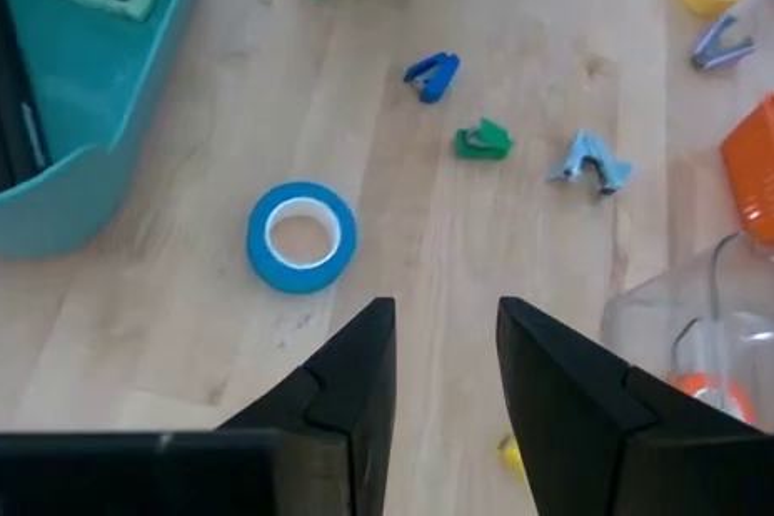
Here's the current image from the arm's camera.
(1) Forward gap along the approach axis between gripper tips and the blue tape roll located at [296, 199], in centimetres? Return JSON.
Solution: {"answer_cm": 20.1}
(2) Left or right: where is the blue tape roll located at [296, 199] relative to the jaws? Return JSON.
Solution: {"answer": "left"}
